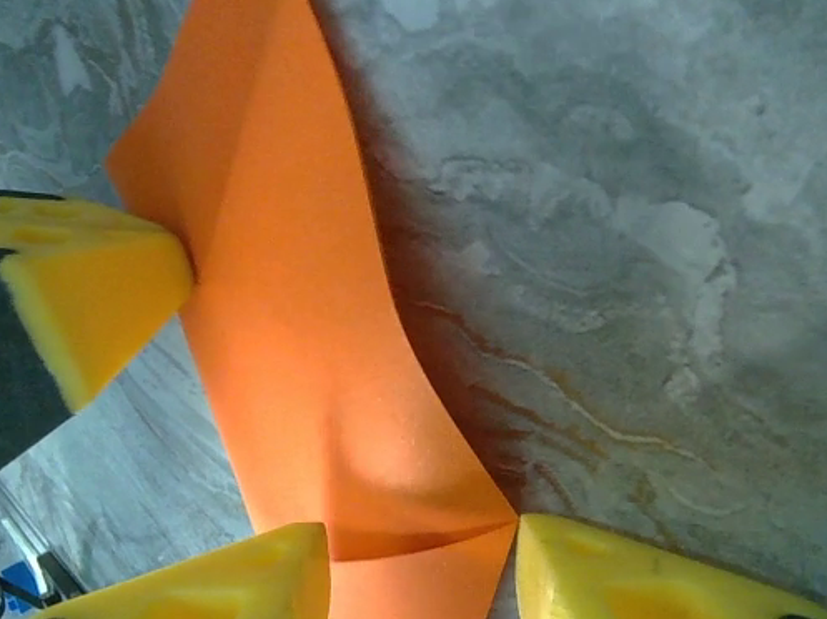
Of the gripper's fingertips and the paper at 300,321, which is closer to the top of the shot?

The paper at 300,321.

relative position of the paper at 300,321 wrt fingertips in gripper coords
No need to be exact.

2 cm left, 2 cm up, 4 cm forward.

